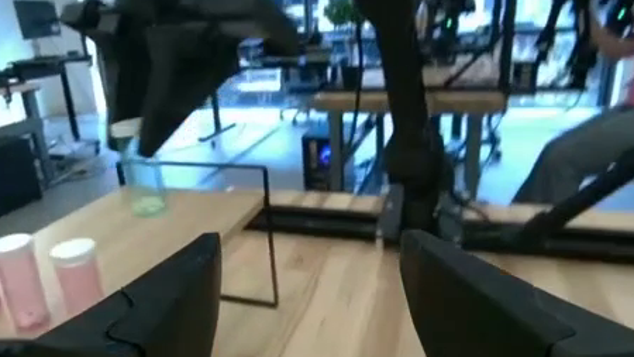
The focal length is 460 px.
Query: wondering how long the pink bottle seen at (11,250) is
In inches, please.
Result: Around 2.6in long.
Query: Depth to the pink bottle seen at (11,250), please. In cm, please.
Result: I'd say 29.4cm.
